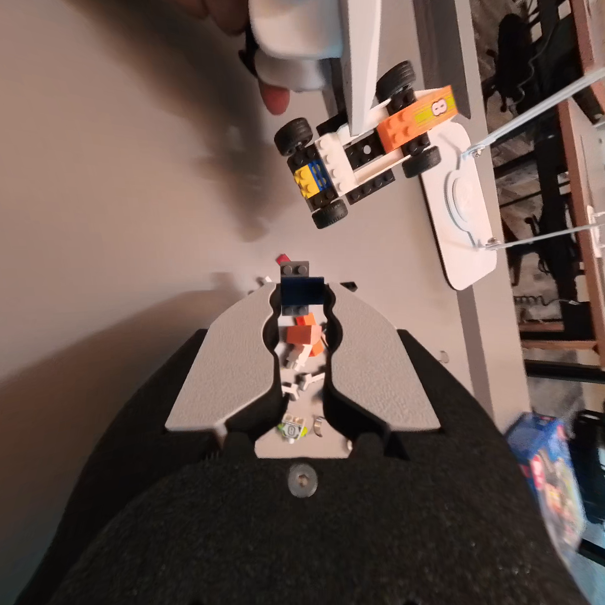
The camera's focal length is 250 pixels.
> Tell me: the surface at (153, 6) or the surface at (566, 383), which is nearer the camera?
The surface at (153, 6)
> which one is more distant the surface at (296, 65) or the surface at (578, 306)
The surface at (578, 306)
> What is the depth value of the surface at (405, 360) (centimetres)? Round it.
~8 cm
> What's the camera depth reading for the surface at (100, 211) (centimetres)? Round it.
~13 cm
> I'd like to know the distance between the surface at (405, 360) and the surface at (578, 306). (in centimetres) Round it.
~165 cm
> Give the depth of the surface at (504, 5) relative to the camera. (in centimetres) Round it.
~296 cm
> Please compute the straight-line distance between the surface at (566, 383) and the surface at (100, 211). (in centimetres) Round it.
~419 cm
